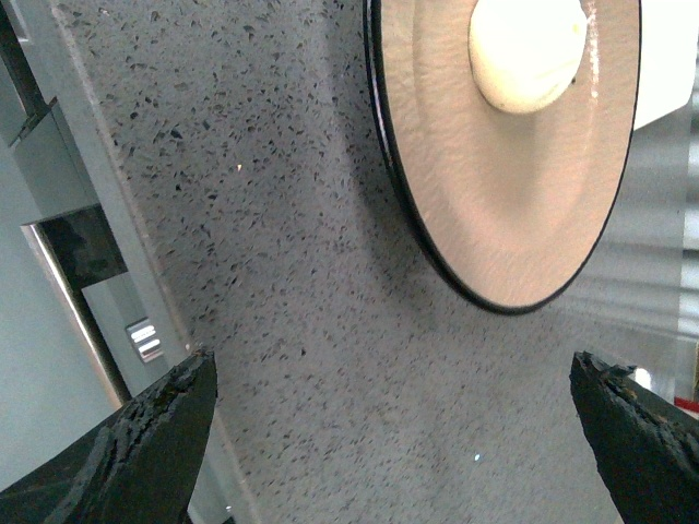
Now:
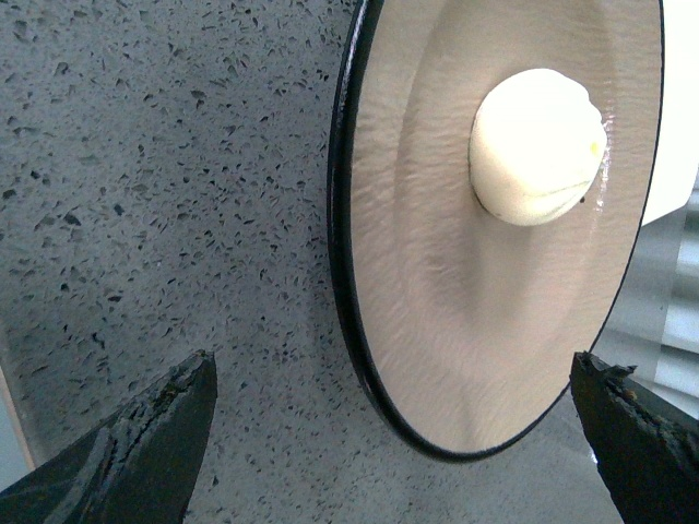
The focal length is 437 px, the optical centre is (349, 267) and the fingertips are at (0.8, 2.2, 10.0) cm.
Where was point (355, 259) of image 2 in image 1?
[394, 126]
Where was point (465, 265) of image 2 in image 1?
[480, 156]
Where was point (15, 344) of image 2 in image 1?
[152, 232]
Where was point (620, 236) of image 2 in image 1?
[618, 122]
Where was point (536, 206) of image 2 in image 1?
[532, 90]
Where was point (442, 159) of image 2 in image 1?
[448, 61]
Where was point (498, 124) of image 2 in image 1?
[490, 22]
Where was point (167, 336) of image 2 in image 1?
[253, 228]
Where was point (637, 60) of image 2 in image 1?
out of view
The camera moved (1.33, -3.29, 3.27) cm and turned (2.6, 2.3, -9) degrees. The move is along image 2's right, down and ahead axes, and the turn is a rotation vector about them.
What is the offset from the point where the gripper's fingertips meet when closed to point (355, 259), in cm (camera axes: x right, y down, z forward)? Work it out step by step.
In image 1: (394, 126)
Lens distortion: small
Corrected for the turn = (394, 126) rotated by (-2.6, -2.3, 9) degrees = (395, 155)
Parallax in y = 155 - 259 = -104 px
Pixels from centre = 155 - 267 = -112 px
Depth = (focal length * move down - pixels from centre * move ahead) / parallax = (437 * (-3.29) - (-112) * 3.27) / (-104) = (-1437.73 - (-366.24)) / (-104) = -1071.49 / (-104) = 10.3 cm
Right of the camera = (x - centre x) * depth / focal length = (355 - 349) * 10.3 / 437 = 0.1 cm
Down from the camera = (y - centre y) * depth / focal length = (259 - 267) * 10.3 / 437 = -0.2 cm
From the fingertips = (right, down, depth) - fingertips = (0.1, -0.2, 10.3) - (0.8, 2.2, 10.0) = (-0.7, -2.4, 0.3) cm
Would the fingertips close on that exact spot? no
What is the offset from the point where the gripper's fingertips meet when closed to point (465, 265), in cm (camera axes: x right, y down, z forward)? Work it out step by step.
In image 1: (480, 156)
Lens distortion: small
Corrected for the turn = (480, 156) rotated by (-2.6, -2.3, 9) degrees = (474, 198)
Parallax in y = 198 - 265 = -67 px
Pixels from centre = 198 - 267 = -69 px
Depth = (focal length * move down - pixels from centre * move ahead) / parallax = (437 * (-3.29) - (-69) * 3.27) / (-67) = (-1437.73 - (-225.63)) / (-67) = -1212.1 / (-67) = 18.1 cm
Right of the camera = (x - centre x) * depth / focal length = (465 - 349) * 18.1 / 437 = 4.8 cm
Down from the camera = (y - centre y) * depth / focal length = (265 - 267) * 18.1 / 437 = -0.1 cm
From the fingertips = (right, down, depth) - fingertips = (4.8, -0.1, 18.1) - (0.8, 2.2, 10.0) = (4.0, -2.3, 8.1) cm
Would the fingertips close on that exact spot? no
